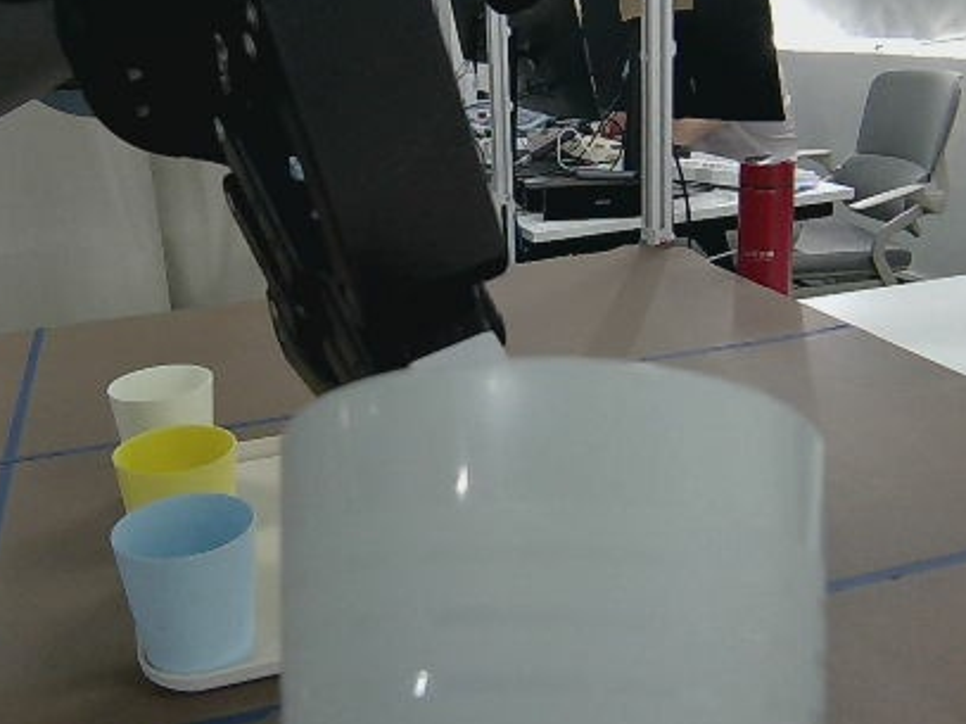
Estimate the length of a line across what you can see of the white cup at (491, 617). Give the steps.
Actual span ≈ 7.9 cm
Edge pixels: (286, 617), (822, 617)
Apparent span = 822 − 286 = 536 px
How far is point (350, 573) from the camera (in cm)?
15.4
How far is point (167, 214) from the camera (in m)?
1.881
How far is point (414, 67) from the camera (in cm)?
22.0
